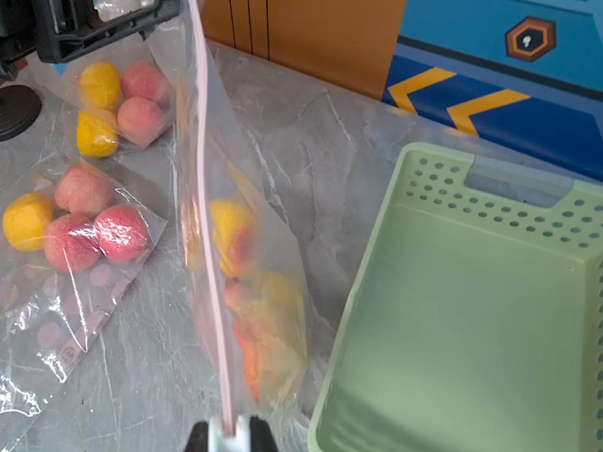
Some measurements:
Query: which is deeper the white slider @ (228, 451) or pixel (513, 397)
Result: Pixel (513, 397)
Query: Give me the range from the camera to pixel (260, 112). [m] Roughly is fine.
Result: About 0.54 meters
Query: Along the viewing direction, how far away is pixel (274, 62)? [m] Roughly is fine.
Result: About 0.64 meters
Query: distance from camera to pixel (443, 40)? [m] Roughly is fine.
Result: About 0.49 meters
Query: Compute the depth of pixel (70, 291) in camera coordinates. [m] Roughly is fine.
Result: About 0.39 meters
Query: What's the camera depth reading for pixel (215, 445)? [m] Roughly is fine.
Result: About 0.08 meters
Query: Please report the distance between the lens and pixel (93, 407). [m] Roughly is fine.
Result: About 0.33 meters
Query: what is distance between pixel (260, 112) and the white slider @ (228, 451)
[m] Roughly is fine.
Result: About 0.51 meters
